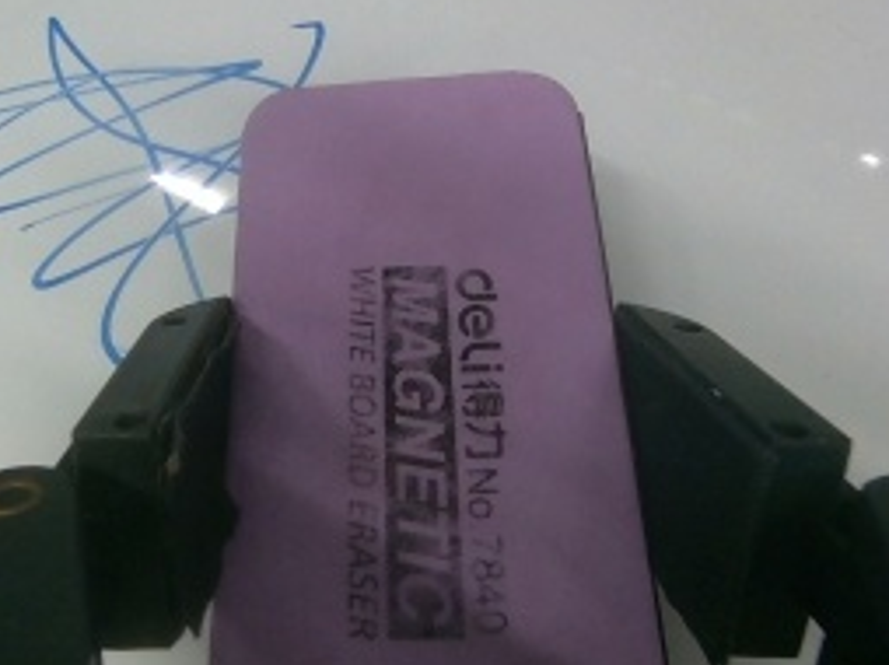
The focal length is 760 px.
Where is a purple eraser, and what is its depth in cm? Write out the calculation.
Pixel: (435, 607)
Edge pixels: (236, 407), (621, 407)
Size in the image = 621 - 236 = 385 px
Actual size ≈ 4.4 cm
Depth = focal length × actual size / size in the image = 760 × 4.4 / 385 = 8.7 cm
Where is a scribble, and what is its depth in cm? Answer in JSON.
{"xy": [120, 106], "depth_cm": 15.5}
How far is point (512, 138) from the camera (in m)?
0.097
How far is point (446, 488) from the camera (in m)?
0.083
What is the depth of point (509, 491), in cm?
8.2
